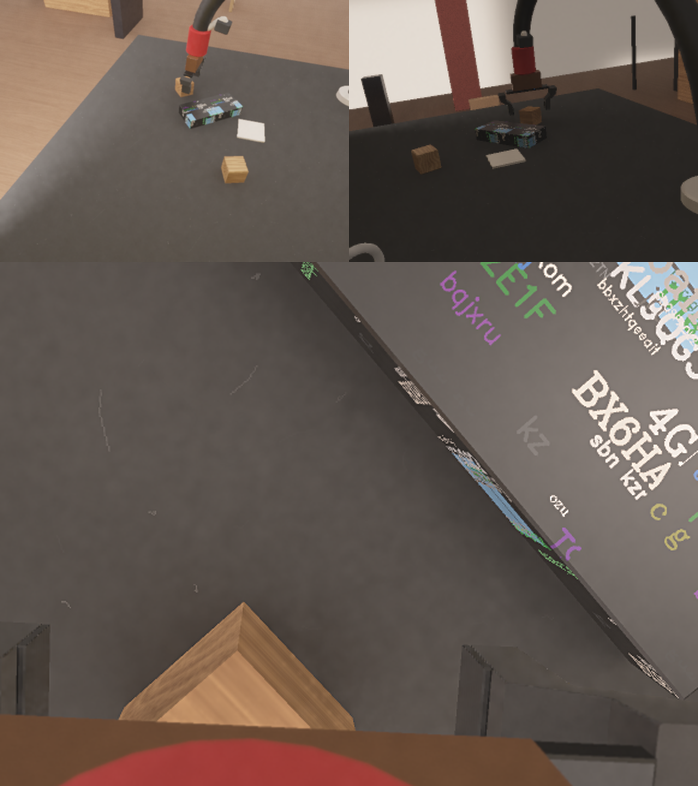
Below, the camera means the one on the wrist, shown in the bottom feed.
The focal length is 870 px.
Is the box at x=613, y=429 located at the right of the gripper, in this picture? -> Yes
